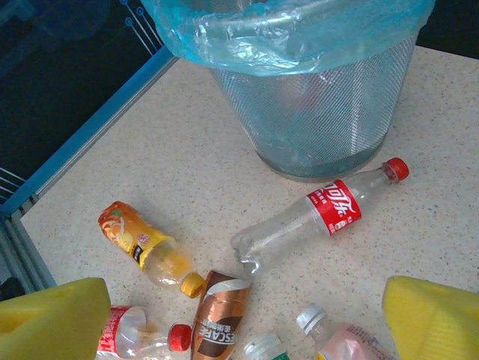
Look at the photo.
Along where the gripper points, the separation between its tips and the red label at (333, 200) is 23.8cm.
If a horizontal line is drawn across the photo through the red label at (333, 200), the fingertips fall below it.
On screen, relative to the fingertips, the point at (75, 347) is lower.
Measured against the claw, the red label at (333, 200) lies right.
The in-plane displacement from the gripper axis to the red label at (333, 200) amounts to 10.9cm to the right and 10.2cm down.
